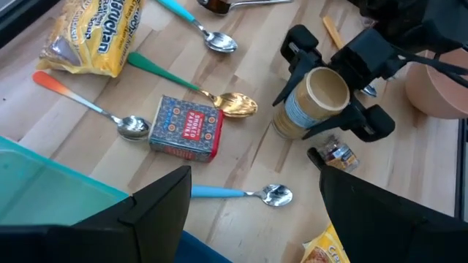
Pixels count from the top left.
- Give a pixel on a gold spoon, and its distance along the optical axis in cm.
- column 233, row 104, 33.6 cm
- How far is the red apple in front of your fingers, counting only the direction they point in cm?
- red apple not visible
